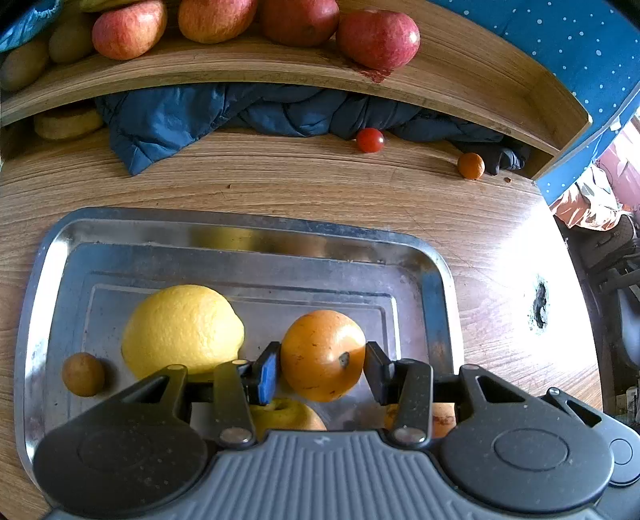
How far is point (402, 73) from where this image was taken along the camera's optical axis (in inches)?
8.54

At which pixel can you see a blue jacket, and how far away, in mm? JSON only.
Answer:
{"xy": [248, 109], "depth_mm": 213}

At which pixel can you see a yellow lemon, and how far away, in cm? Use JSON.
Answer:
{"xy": [181, 330], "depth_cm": 11.6}

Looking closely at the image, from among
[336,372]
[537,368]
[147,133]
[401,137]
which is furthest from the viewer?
[401,137]

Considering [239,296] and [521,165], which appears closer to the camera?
[239,296]

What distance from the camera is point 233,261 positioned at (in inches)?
7.29

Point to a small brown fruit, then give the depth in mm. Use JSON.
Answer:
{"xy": [83, 373], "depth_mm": 117}

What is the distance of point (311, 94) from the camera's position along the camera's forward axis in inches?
8.46

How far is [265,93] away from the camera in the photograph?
19.9 cm

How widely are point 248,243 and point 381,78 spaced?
175 millimetres

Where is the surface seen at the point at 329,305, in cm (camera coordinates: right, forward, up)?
(0.4, 19.0, -1.8)

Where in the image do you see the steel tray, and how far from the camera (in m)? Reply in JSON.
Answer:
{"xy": [248, 228], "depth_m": 0.181}

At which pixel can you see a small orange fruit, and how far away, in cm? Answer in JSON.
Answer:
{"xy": [470, 165], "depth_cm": 26.2}

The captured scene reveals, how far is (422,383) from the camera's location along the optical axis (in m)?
0.082

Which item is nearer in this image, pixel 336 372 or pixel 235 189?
pixel 336 372

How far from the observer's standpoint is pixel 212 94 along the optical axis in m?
0.188

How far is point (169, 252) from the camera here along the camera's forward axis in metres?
0.176

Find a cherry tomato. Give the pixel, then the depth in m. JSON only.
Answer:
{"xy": [370, 140], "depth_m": 0.239}

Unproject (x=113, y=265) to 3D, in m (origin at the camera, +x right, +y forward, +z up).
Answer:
(-0.140, 0.163, 0.008)

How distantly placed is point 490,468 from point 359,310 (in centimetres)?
15.3

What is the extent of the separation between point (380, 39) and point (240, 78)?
0.111 meters

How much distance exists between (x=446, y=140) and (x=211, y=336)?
31.7cm

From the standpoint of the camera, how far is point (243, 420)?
65 millimetres
